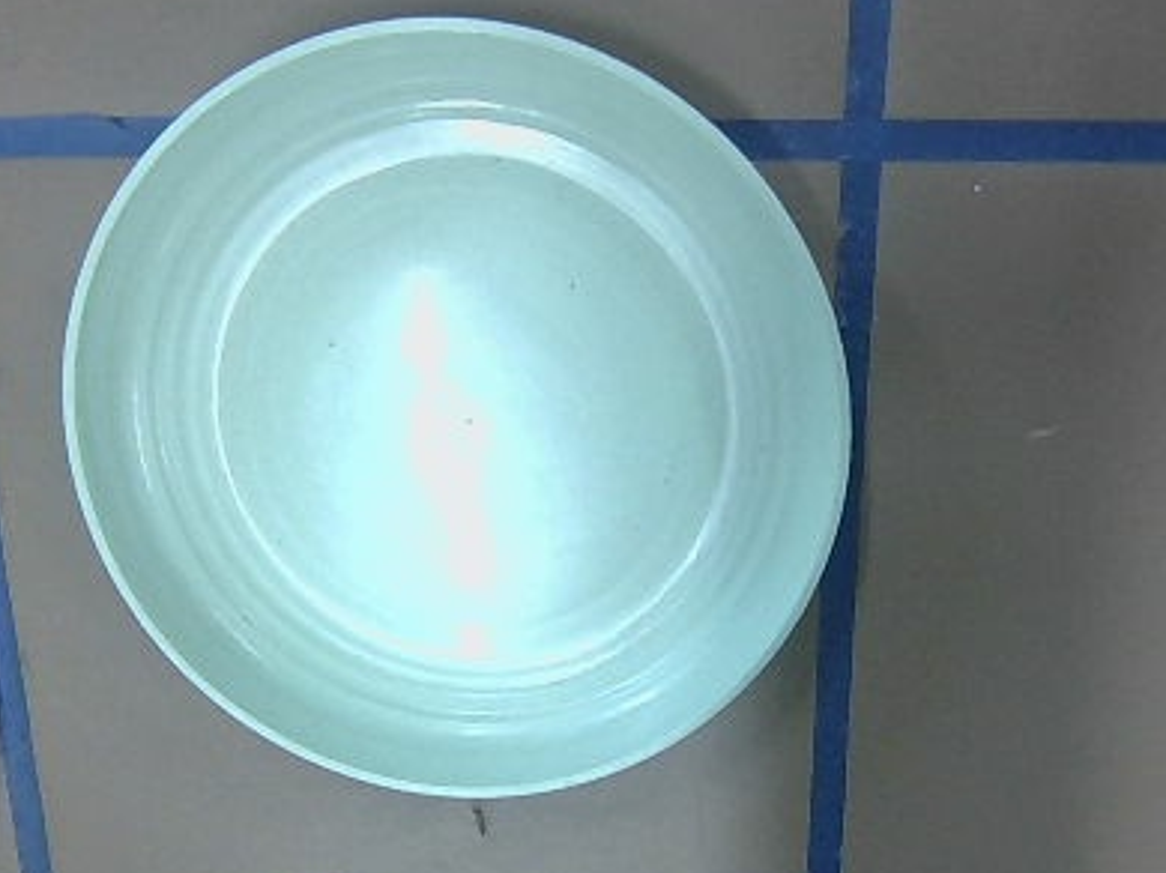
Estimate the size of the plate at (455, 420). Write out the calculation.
Real size: about 19.4 cm
Edge pixels: (64, 408), (847, 408)
Apparent size = 847 - 64 = 783 px
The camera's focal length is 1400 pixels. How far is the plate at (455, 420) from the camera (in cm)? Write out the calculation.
Depth = focal length * real size / apparent size = 1400 * 19.4 / 783 = 34.7 cm
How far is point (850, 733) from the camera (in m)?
0.40
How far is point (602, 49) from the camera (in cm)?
34.2
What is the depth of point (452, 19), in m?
0.32
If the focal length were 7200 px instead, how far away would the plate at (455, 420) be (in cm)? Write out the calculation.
Depth = focal length * real size / apparent size = 7200 * 19.4 / 783 = 178.4 cm
